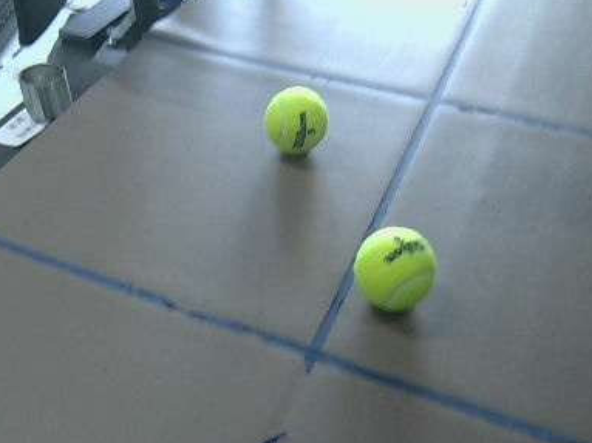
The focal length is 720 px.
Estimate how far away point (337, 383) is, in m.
0.568
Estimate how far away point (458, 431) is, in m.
0.534
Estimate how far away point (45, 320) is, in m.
0.622
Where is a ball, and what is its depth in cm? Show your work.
Position in the image: (394, 260)
Endpoints: (395, 227), (395, 311)
Size in pixels = 311 - 227 = 84 px
Physical size ≈ 7.0 cm
Distance from the camera = focal length * physical size / size in pixels = 720 * 7.0 / 84 = 60.0 cm
